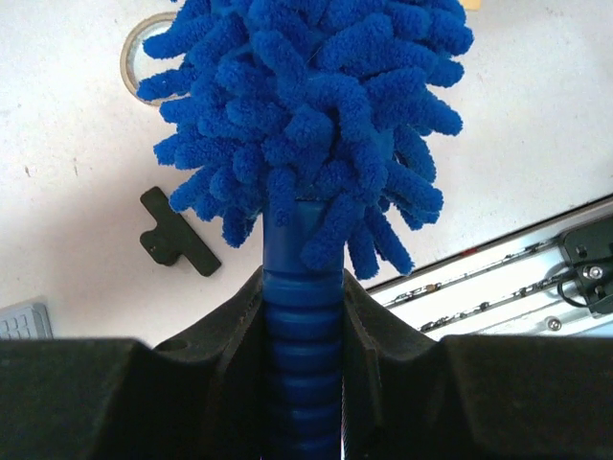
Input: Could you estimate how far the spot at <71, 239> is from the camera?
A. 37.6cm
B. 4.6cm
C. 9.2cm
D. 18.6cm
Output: A. 37.6cm
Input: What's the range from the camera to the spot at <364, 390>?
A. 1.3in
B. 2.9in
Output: B. 2.9in
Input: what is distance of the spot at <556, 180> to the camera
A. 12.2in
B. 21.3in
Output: A. 12.2in
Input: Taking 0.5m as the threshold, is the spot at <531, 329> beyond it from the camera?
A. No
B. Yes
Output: A. No
